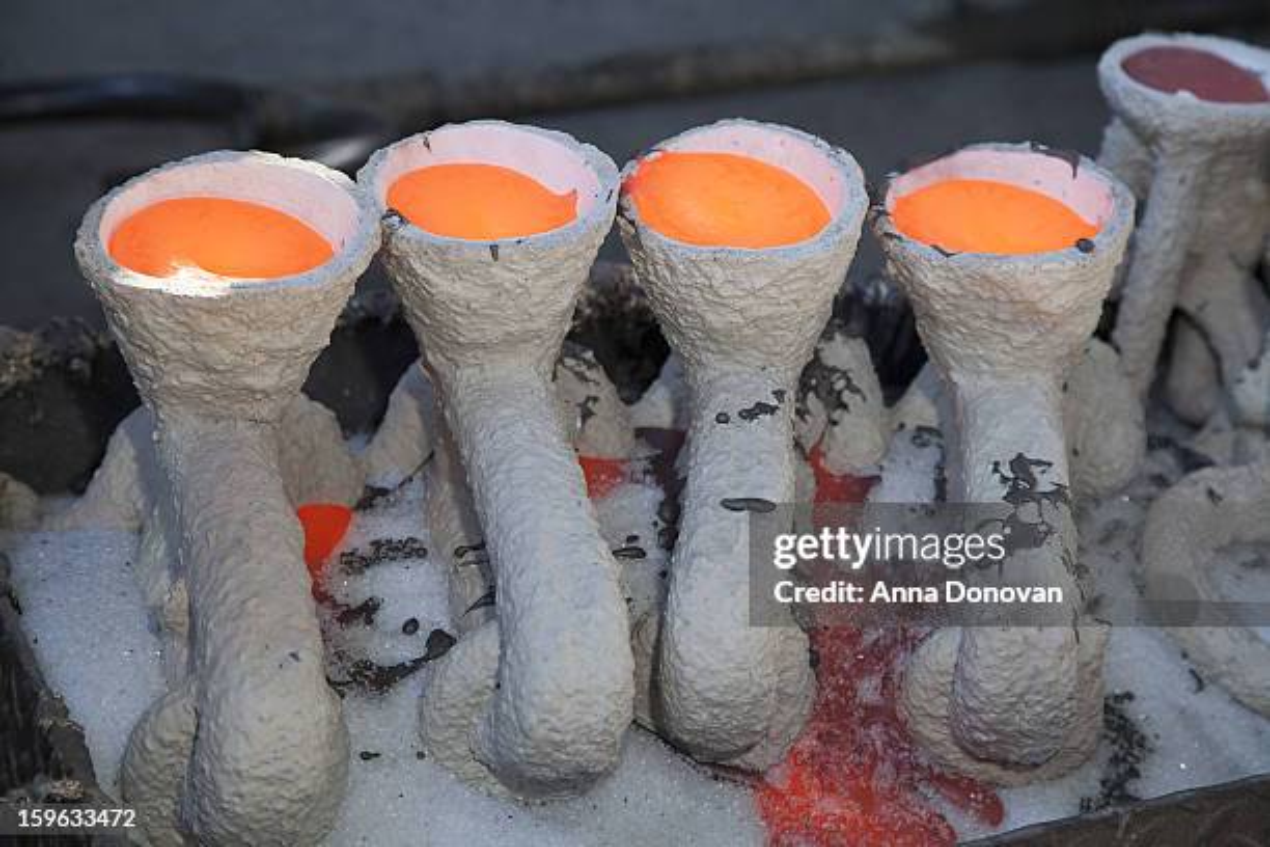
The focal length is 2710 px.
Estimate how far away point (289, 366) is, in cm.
106.0
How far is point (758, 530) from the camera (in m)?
1.07
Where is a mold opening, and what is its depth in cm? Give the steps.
Pixel: (247, 189)
Opposite edges: (113, 198), (355, 202)
Size in pixels = √((355 - 113)² + (202 - 198)²) = 242 px
Real size ≈ 9.7 cm
Depth = focal length · real size / size in pixels = 2710 · 9.7 / 242 = 108.6 cm
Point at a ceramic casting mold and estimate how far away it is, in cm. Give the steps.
Pixel: (521, 451)
Opposite edges: (478, 121), (565, 794)
Size in pixels = √((565 - 478)² + (794 - 121)²) = 679 px
Real size ≈ 26.5 cm
Depth = focal length · real size / size in pixels = 2710 · 26.5 / 679 = 105.8 cm
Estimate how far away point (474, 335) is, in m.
1.08
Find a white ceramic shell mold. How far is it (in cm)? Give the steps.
Pixel: (237, 507)
Opposite edges: (225, 152), (243, 837)
Size in pixels = √((243 - 225)² + (837 - 152)²) = 685 px
Real size ≈ 26.3 cm
Depth = focal length · real size / size in pixels = 2710 · 26.3 / 685 = 104.0 cm
